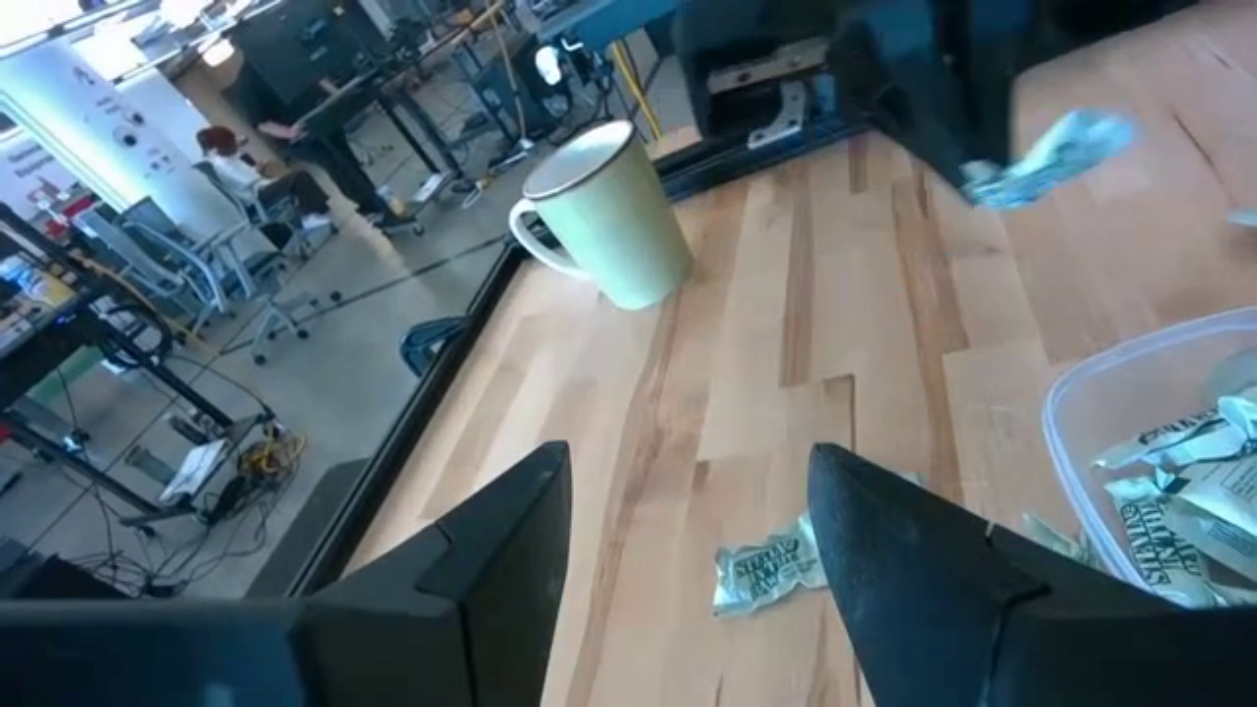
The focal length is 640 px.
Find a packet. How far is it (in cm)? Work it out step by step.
Location: (761, 570)
Endpoints: (755, 547), (775, 602)
Size in pixels = √((775 - 755)² + (602 - 547)²) = 59 px
Physical size ≈ 2.4 cm
Distance from the camera = focal length · physical size / size in pixels = 640 · 2.4 / 59 = 26.0 cm
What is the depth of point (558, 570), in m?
0.092
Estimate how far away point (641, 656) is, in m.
0.283
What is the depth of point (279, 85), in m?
3.353
